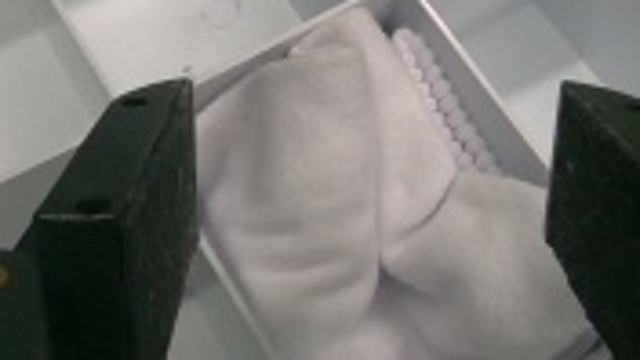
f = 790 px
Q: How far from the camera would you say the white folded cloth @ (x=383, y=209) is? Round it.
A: 0.22 metres
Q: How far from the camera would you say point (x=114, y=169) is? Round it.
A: 0.08 metres
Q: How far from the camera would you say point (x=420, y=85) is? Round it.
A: 0.23 metres
